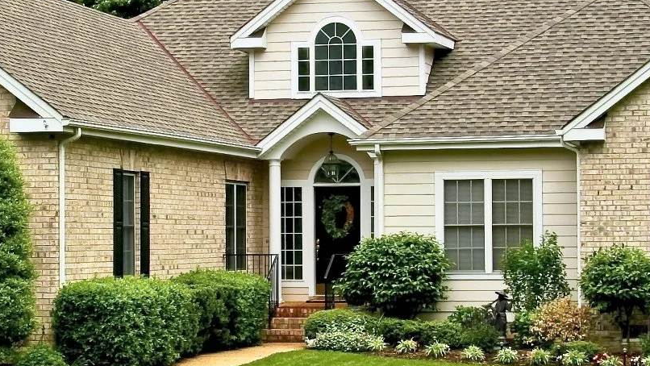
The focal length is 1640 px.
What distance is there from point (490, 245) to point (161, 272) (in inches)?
215

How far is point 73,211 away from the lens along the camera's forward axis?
22.2 meters

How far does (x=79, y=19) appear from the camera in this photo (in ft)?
93.1

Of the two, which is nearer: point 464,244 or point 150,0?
point 464,244

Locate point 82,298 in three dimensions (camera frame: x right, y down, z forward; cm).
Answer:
(-315, 151, 2123)

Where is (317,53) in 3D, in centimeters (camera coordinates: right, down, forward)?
(-14, -233, 2947)

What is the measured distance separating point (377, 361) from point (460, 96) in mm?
6501

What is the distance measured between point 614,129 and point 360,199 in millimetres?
5294

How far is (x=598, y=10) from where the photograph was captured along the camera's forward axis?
3005 cm

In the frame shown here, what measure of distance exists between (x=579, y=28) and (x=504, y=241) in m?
4.98

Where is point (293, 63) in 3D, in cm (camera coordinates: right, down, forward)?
(-56, -216, 2957)

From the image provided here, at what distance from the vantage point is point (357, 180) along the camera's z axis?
93.6 feet

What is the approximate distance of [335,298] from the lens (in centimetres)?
2775

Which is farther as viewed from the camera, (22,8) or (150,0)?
(150,0)

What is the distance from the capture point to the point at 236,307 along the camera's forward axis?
25.2m

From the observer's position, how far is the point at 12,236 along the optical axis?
2098cm

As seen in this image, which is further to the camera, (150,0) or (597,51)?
(150,0)

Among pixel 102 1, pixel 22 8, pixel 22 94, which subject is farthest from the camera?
pixel 102 1

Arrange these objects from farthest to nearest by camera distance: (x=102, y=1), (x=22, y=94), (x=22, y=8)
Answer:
(x=102, y=1), (x=22, y=8), (x=22, y=94)

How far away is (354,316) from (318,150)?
15.1ft

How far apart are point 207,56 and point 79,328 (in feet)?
36.1

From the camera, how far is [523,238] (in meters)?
26.5

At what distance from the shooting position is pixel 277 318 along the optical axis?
2706 cm
